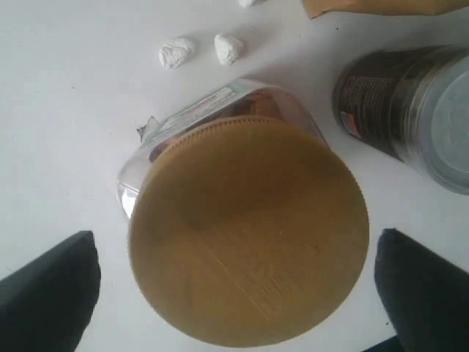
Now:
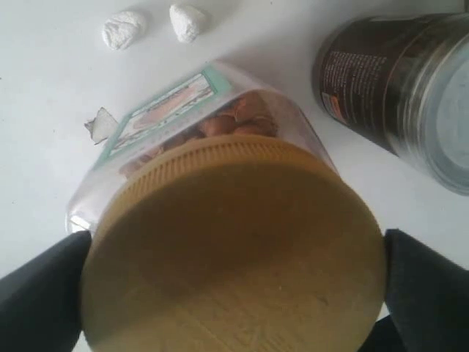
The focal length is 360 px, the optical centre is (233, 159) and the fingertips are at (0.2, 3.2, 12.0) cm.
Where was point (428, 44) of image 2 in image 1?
[424, 66]
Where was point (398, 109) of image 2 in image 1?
[400, 119]
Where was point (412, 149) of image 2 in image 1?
[412, 151]
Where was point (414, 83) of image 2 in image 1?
[412, 98]
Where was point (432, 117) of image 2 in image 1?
[427, 125]
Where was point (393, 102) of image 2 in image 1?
[396, 114]
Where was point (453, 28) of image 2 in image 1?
[442, 54]
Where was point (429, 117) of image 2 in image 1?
[424, 125]
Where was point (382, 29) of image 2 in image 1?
[391, 58]
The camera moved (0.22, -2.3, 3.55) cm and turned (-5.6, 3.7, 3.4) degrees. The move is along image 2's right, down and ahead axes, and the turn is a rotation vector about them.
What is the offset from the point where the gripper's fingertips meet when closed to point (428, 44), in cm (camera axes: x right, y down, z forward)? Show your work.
Match in image 1: (424, 66)
Lens distortion: small
Corrected for the turn = (424, 66) rotated by (5.6, -3.7, -3.4) degrees = (394, 20)
Disparity in x = 394 - 428 = -34 px
Pixels from centre = 394 - 233 = 161 px
Depth = (focal length * move right - pixels from centre * move ahead) / disparity = (360 * 0.22 - 161 * 3.55) / (-34) = (79.2 - 571.55) / (-34) = -492.35 / (-34) = 14.5 cm
Right of the camera = (x - centre x) * depth / focal length = (428 - 233) * 14.5 / 360 = 7.9 cm
Down from the camera = (y - centre y) * depth / focal length = (44 - 159) * 14.5 / 360 = -4.6 cm
From the fingertips = (right, down, depth) - fingertips = (7.9, -4.6, 14.5) - (0.2, 3.2, 12.0) = (7.7, -7.8, 2.5) cm
Is that point where the fingertips would close? no
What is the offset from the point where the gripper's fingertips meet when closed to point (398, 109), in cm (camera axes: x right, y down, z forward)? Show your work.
Match in image 1: (400, 119)
Lens distortion: small
Corrected for the turn = (400, 119) rotated by (5.6, -3.7, -3.4) degrees = (371, 75)
Disparity in y = 75 - 109 = -34 px
Pixels from centre = 75 - 159 = -84 px
Depth = (focal length * move down - pixels from centre * move ahead) / disparity = (360 * (-2.3) - (-84) * 3.55) / (-34) = (-828 - (-298.2)) / (-34) = -529.8 / (-34) = 15.6 cm
Right of the camera = (x - centre x) * depth / focal length = (398 - 233) * 15.6 / 360 = 7.2 cm
Down from the camera = (y - centre y) * depth / focal length = (109 - 159) * 15.6 / 360 = -2.2 cm
From the fingertips = (right, down, depth) - fingertips = (7.2, -2.2, 15.6) - (0.2, 3.2, 12.0) = (7.0, -5.4, 3.6) cm
Is that point where the fingertips would close? no
